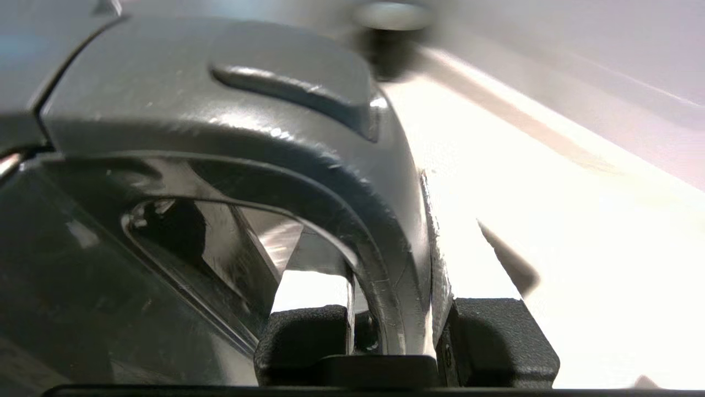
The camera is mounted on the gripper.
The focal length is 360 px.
Q: Which is the more faraway one, the point at (x=519, y=133) or the point at (x=537, y=65)?
A: the point at (x=519, y=133)
Q: The point at (x=616, y=327) to the point at (x=519, y=133), how far?
A: about 9.9 inches
Q: How far is the point at (x=456, y=145) from where the picture was taken?
A: about 21.0 inches
